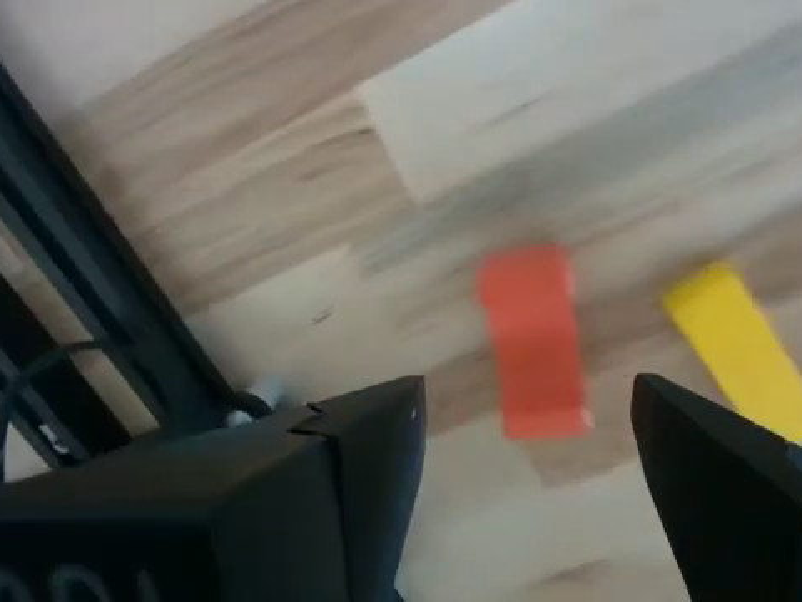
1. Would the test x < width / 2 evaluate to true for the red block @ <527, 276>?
No.
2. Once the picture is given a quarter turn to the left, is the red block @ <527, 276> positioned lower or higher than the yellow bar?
Lower.
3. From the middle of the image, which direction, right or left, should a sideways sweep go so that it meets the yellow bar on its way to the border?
Right.
